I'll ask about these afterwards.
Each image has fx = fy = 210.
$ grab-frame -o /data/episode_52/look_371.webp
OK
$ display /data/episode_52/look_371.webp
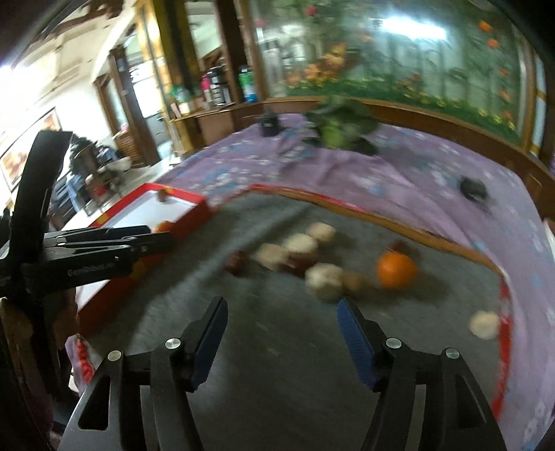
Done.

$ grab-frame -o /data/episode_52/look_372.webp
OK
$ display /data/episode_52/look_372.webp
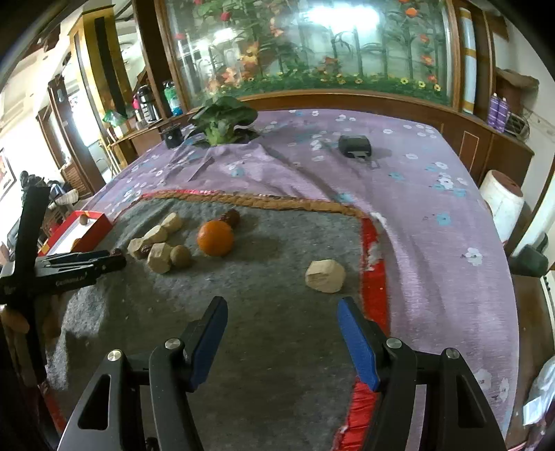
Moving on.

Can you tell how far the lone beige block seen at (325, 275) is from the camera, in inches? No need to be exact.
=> 6
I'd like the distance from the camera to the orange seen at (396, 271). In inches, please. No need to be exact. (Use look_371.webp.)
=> 6
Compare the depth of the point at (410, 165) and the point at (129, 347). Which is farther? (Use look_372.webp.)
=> point at (410, 165)
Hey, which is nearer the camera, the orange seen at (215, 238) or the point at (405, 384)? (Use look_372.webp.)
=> point at (405, 384)
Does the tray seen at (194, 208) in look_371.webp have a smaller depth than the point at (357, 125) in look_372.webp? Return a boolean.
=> True
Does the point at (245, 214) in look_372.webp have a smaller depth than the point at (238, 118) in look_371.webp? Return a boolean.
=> True
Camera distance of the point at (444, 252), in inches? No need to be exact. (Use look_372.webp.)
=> 6
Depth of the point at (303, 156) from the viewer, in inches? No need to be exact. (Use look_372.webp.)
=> 13
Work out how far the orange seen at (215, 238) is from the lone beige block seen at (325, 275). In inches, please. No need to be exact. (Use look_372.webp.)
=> 4
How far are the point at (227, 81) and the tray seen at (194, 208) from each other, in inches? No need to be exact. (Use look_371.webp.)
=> 71
